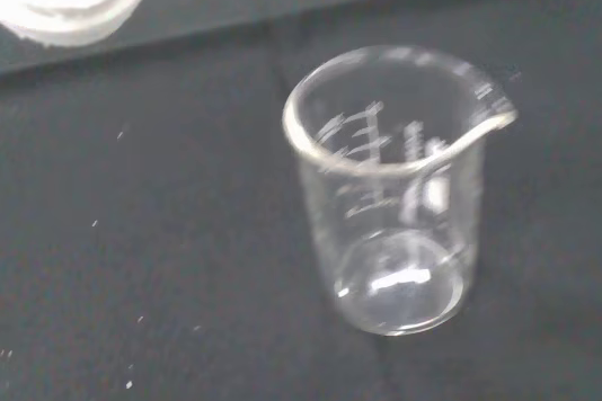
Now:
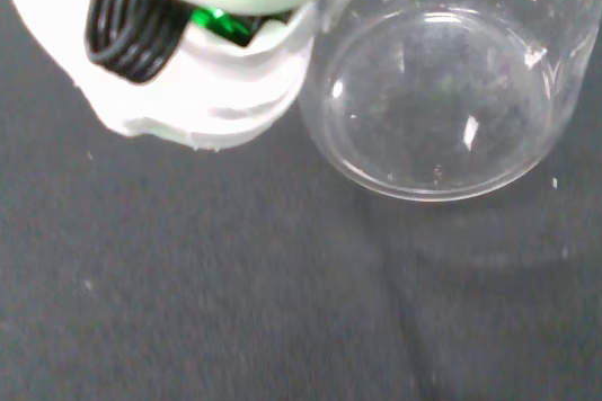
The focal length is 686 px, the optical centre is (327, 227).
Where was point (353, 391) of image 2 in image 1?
[344, 389]
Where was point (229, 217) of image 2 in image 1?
[271, 287]
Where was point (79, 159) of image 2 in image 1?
[176, 248]
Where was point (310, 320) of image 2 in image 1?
[320, 349]
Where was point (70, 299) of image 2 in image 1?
[183, 337]
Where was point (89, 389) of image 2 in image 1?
[201, 389]
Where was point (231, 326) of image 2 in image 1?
[276, 353]
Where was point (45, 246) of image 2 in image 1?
[164, 305]
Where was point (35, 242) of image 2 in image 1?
[157, 303]
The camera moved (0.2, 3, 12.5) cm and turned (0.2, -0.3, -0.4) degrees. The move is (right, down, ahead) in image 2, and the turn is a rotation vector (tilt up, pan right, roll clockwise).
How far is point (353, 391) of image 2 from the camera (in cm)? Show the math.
In image 1: (344, 389)
Lens distortion: small
Corrected for the turn = (344, 389) rotated by (-0.2, 0.3, 0.4) degrees = (346, 392)
Shift in x = 346 − 353 = -7 px, too small to triangulate
Estimated depth ≈ 14.3 cm
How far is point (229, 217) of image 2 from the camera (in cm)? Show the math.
In image 1: (271, 287)
Lens distortion: small
Corrected for the turn = (271, 287) rotated by (-0.2, 0.3, 0.4) degrees = (274, 289)
Shift in y = 289 − 217 = 72 px
Pixels from centre = 289 − 227 = 62 px
Depth = (focal length × move down − pixels from centre × move ahead) / shift = (686 × 3 − 62 × 12.5) / 72 = (2058 − 775) / 72 = 1283 / 72 = 17.8 cm
